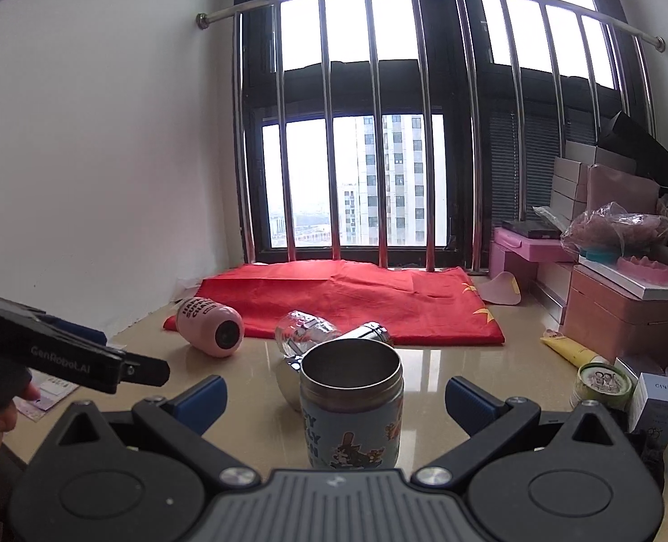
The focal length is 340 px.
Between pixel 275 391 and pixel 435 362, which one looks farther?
pixel 435 362

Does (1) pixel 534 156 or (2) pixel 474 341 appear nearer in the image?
(2) pixel 474 341

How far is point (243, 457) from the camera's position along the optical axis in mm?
289

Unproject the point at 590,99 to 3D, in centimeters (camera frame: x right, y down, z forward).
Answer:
(74.6, -53.2, 67.3)

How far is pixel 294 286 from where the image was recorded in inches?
28.00

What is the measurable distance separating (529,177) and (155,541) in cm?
99.8

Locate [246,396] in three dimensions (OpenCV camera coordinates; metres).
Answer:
(-0.113, 0.159, 0.395)

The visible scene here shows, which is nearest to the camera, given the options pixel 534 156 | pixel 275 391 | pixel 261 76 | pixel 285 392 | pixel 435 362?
pixel 285 392

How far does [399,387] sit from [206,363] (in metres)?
0.358

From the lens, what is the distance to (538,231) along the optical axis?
0.638 meters

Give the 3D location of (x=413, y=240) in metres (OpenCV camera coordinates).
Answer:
(0.227, -0.090, 0.946)

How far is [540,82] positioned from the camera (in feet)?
2.309

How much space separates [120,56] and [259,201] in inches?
25.16

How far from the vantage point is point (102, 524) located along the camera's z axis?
0.032 meters

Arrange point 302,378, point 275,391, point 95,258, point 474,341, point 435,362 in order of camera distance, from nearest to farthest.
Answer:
point 302,378 → point 275,391 → point 435,362 → point 474,341 → point 95,258

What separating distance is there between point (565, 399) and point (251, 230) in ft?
2.947

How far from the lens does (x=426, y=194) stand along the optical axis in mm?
856

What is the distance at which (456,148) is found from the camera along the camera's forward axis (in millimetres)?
879

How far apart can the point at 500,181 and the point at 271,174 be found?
0.696 meters

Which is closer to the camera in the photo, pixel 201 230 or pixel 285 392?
pixel 285 392

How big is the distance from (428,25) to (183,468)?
1.081m

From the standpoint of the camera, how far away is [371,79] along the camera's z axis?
31.08 inches

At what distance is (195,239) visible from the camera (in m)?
0.922
